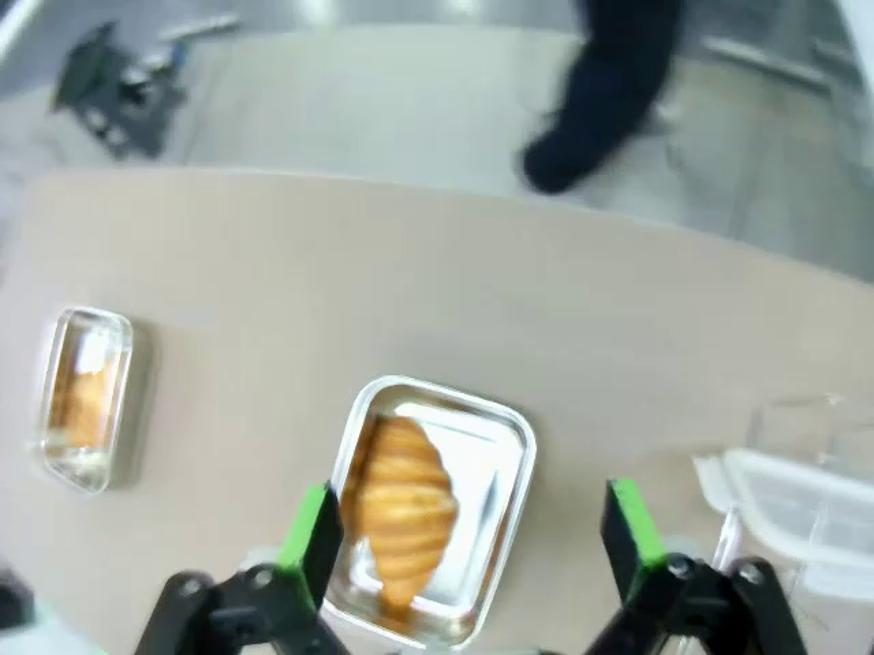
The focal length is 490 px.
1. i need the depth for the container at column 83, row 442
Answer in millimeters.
It's about 425 millimeters away.
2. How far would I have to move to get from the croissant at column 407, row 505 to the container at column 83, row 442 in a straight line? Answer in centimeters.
About 36.8 centimeters, straight-line.
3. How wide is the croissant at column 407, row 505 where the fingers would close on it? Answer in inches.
2.8 inches, roughly.
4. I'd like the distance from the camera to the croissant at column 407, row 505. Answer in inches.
It's 13.1 inches away.
